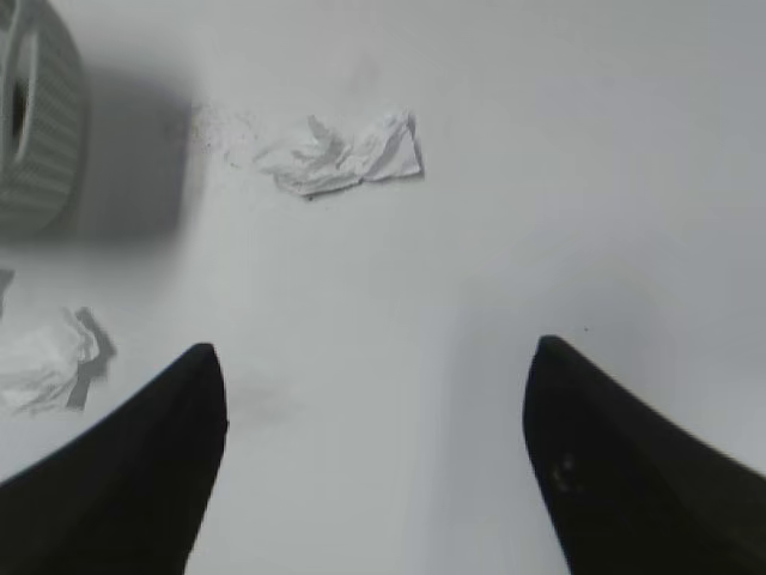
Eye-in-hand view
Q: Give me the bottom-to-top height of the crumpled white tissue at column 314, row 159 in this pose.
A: I'd say 1.6 inches.
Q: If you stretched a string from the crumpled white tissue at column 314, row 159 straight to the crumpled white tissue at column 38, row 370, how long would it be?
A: Close to 8.7 inches.
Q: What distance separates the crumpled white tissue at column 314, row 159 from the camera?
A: About 14.3 inches from the camera.
